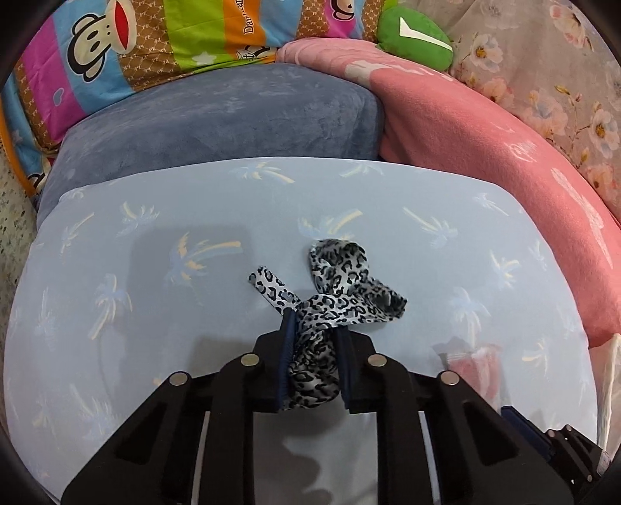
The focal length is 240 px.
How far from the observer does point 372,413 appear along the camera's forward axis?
102 millimetres

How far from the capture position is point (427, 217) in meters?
0.190

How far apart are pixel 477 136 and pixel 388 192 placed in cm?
27.8

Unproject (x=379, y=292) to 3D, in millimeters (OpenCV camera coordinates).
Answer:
(33, 20, 120)

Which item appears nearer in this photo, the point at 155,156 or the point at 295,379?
the point at 295,379

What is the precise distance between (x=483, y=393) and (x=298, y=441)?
0.119m

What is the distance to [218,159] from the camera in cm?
30.7

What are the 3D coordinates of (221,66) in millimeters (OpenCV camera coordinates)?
(-273, -539, 488)

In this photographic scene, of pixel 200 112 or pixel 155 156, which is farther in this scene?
pixel 200 112

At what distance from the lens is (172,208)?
0.551ft

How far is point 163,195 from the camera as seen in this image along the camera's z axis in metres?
0.176

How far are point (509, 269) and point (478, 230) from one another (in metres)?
0.050

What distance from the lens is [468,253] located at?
0.172 meters

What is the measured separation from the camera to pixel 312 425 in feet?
0.316

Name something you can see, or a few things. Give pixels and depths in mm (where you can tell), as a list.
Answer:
- green plush (415, 35)
- blue-grey cushion (232, 113): 309 mm
- pink blanket (484, 147): 299 mm
- wrapper (473, 365): 118 mm
- striped monkey-print quilt (116, 46)
- pale blue palm-print tabletop (155, 232): 153 mm

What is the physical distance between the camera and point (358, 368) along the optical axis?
7.5 cm

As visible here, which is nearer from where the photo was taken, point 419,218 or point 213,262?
point 213,262

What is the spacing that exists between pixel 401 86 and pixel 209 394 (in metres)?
0.549
